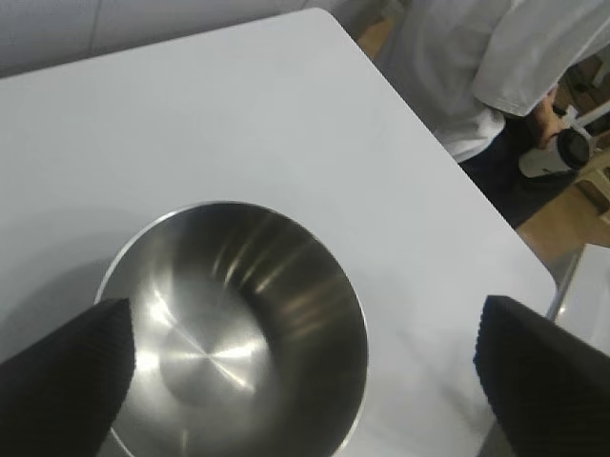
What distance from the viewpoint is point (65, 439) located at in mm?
92

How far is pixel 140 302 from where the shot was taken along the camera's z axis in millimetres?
421

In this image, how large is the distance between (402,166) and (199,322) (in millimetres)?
429

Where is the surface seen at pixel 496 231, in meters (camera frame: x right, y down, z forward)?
(0.304, 0.026, 0.812)

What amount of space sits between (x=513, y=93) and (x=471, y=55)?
10.6 centimetres

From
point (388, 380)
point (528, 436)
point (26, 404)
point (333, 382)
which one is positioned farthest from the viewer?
point (388, 380)

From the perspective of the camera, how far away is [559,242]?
231.0cm

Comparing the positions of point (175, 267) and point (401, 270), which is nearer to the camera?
point (175, 267)

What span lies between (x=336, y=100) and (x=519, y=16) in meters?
0.374

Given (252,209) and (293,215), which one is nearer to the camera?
(252,209)

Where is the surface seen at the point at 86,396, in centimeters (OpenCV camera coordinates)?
(-4.5, 3.6, 10.0)

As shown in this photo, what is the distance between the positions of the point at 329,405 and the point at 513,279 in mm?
480

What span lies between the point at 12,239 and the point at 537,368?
42.7 centimetres

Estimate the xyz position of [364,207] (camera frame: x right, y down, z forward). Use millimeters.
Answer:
(73, -12, 667)

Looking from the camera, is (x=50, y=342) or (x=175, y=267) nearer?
(x=50, y=342)

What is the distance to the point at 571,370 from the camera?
0.086m

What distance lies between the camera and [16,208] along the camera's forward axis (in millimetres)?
424

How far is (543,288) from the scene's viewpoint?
2.643 ft

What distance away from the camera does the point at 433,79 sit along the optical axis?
99.1 centimetres

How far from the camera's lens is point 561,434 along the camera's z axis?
3.49 inches

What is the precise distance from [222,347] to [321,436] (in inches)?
4.94

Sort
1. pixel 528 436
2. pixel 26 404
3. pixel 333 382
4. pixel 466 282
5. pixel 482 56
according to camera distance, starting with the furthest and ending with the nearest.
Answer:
pixel 482 56 > pixel 466 282 > pixel 333 382 > pixel 528 436 > pixel 26 404

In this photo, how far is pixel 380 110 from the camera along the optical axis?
80.5 cm
